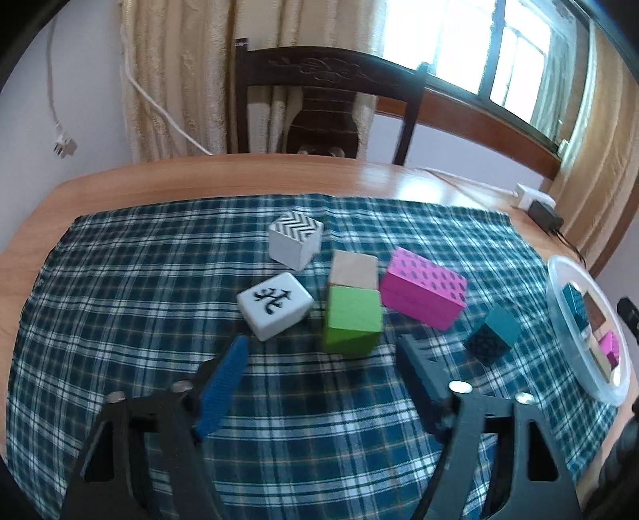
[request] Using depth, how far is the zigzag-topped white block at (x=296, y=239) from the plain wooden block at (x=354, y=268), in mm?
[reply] about 45 millimetres
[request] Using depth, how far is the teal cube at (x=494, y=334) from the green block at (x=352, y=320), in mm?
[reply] about 101 millimetres
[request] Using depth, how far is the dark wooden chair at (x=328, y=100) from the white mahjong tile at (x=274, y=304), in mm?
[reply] about 467 millimetres
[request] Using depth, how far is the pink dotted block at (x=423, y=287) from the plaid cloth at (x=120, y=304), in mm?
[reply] about 222 millimetres
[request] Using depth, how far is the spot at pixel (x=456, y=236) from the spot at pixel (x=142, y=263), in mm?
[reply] about 326 millimetres
